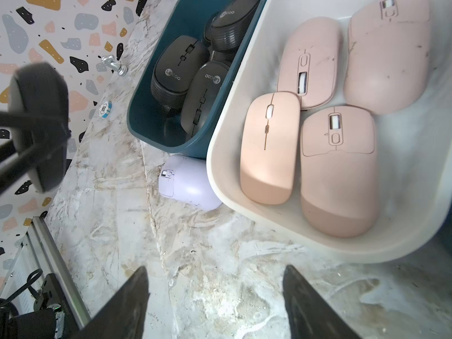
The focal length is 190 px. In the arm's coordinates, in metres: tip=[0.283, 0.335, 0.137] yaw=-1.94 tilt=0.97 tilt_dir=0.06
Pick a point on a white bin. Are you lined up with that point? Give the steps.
White bin: pixel (424, 134)
Where the gripper would land if it went straight down: (278, 264)
Gap right in the picture: about 0.127 m
Gap up in the picture: about 0.090 m
Picture right, in the arm's axes = (cos(yaw), sin(yaw)) = (cos(-1.94), sin(-1.94)) = (-0.361, -0.933)
Picture up, in the arm's axes = (-sin(yaw), cos(yaw)) = (0.933, -0.361)
Move = gap right * picture right + gap up * picture up = 0.127 * (-0.361, -0.933) + 0.090 * (0.933, -0.361) = (0.038, -0.151) m
Goal = tip + move = (0.283, 0.335) + (0.038, -0.151) = (0.321, 0.184) m
Length of the move = sqrt(0.038^2 + (-0.151)^2) = 0.156 m
Lined up (within 0.02 m)? 0.156 >= 0.02, so no
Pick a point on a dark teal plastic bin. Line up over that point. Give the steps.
Dark teal plastic bin: pixel (159, 131)
Where the gripper would land if it went straight down: (278, 264)
Gap right in the picture: about -0.169 m
Gap up in the picture: about 0.184 m
Picture right, in the arm's axes = (cos(yaw), sin(yaw)) = (cos(-1.94), sin(-1.94)) = (-0.361, -0.933)
Picture up, in the arm's axes = (-sin(yaw), cos(yaw)) = (0.933, -0.361)
Move = gap right * picture right + gap up * picture up = -0.169 * (-0.361, -0.933) + 0.184 * (0.933, -0.361) = (0.233, 0.091) m
Goal = tip + move = (0.283, 0.335) + (0.233, 0.091) = (0.516, 0.426) m
Length of the move = sqrt(0.233^2 + 0.091^2) = 0.250 m
Lined up before the move (within 0.02 m)? 0.250 >= 0.02, so no
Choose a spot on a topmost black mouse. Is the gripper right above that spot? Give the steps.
Topmost black mouse: pixel (230, 24)
Where the gripper would land if it went straight down: (278, 264)
Gap right in the picture: about -0.007 m
Gap up in the picture: about 0.241 m
Picture right, in the arm's axes = (cos(yaw), sin(yaw)) = (cos(-1.94), sin(-1.94)) = (-0.361, -0.933)
Picture up, in the arm's axes = (-sin(yaw), cos(yaw)) = (0.933, -0.361)
Move = gap right * picture right + gap up * picture up = -0.007 * (-0.361, -0.933) + 0.241 * (0.933, -0.361) = (0.227, -0.080) m
Goal = tip + move = (0.283, 0.335) + (0.227, -0.080) = (0.510, 0.255) m
Length of the move = sqrt(0.227^2 + (-0.080)^2) = 0.241 m
Lined up (within 0.02 m)? 0.241 >= 0.02, so no
